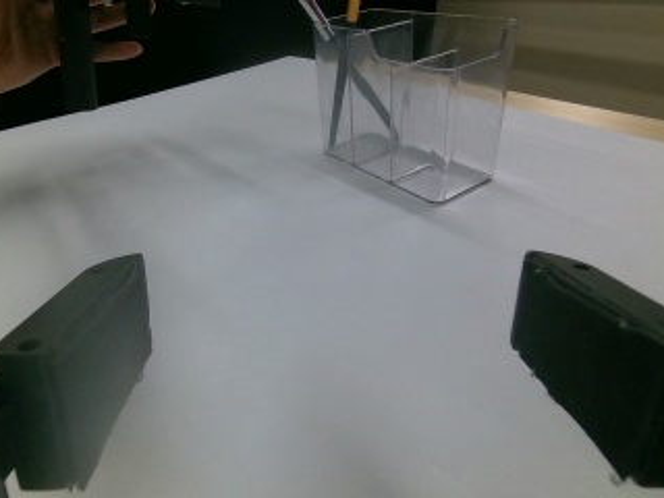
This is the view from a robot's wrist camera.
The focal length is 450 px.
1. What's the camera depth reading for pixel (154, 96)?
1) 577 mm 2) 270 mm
1
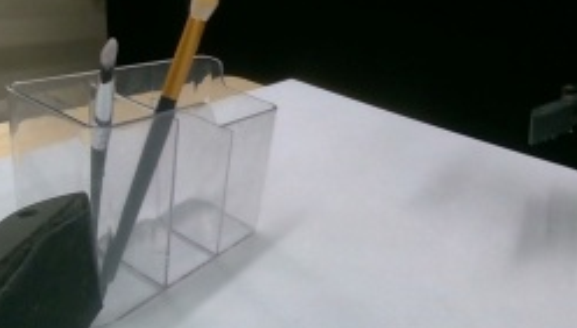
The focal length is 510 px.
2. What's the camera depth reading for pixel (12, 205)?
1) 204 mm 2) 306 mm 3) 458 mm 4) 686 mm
2
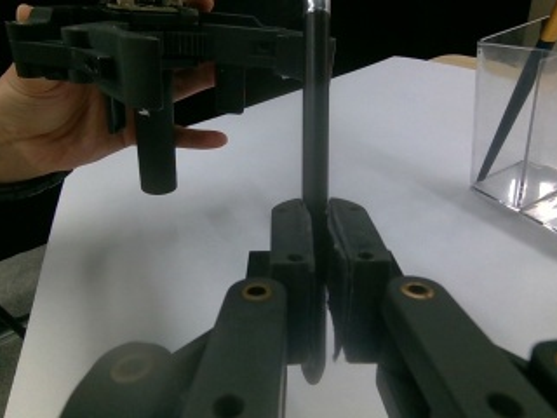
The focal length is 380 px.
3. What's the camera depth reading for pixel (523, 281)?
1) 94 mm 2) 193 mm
2
